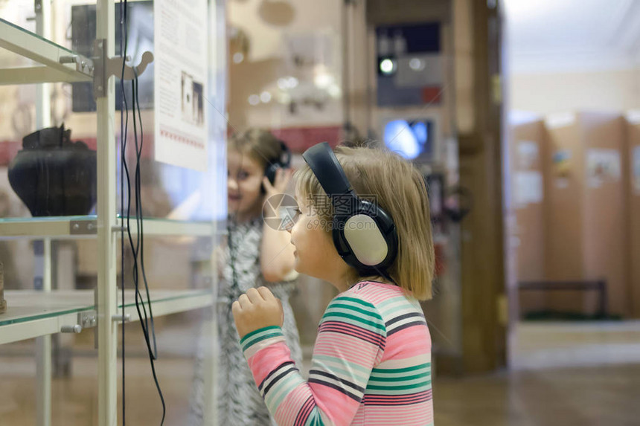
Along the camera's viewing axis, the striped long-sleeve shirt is 1.160 m out.
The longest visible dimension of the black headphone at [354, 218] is 0.206 m.
